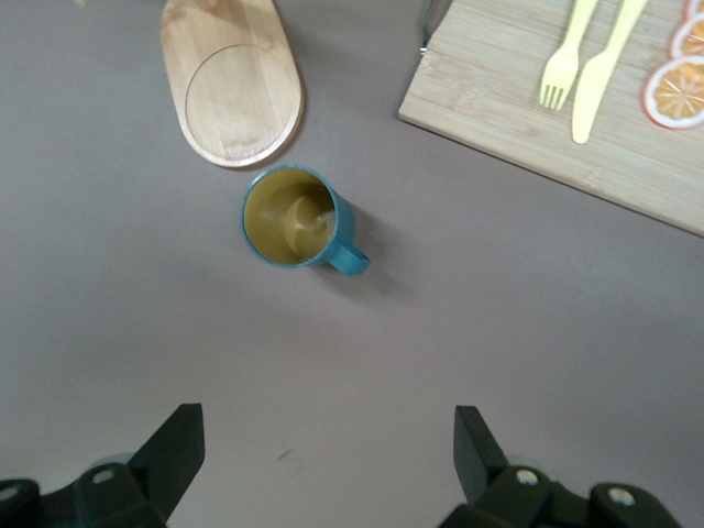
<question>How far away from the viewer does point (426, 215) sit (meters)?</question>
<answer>0.415 m</answer>
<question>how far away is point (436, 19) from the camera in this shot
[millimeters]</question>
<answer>412 mm</answer>
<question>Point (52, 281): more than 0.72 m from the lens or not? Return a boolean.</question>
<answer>false</answer>
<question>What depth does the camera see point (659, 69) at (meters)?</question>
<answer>0.360 m</answer>
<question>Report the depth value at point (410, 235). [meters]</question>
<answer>0.417 m</answer>
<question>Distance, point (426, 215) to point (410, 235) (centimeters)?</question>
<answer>2.5 cm</answer>
